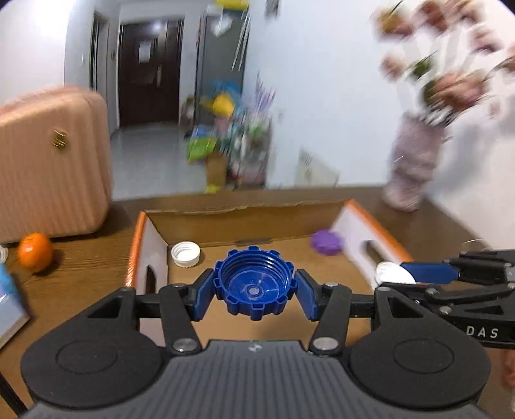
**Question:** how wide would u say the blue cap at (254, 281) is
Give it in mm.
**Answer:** 45 millimeters.

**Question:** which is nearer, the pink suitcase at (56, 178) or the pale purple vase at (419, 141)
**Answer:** The pink suitcase.

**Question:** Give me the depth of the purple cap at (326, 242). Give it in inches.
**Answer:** 14.8 inches.

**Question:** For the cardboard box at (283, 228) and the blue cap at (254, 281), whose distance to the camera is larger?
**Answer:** The cardboard box.

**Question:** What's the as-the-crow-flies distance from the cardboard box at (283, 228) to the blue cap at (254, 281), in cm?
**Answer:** 25.3 centimeters.

